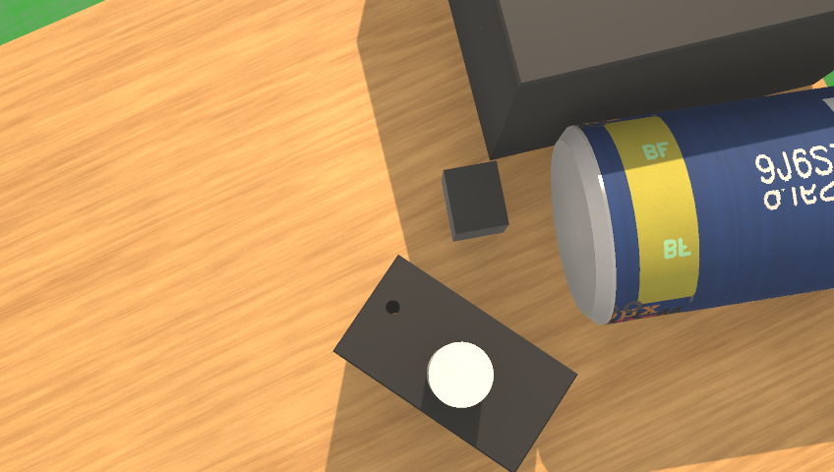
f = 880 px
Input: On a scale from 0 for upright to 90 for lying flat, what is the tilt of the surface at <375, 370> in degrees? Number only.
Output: 89
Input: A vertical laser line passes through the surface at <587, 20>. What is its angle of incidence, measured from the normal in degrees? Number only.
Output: 0
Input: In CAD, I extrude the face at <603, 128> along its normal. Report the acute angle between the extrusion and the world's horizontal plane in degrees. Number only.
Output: 33
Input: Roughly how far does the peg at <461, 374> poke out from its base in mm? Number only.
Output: 24
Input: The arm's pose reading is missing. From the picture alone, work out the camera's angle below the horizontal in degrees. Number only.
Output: 82
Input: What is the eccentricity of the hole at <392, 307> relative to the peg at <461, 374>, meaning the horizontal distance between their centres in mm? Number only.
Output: 26
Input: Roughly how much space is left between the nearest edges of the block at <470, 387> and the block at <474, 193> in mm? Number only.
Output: 21
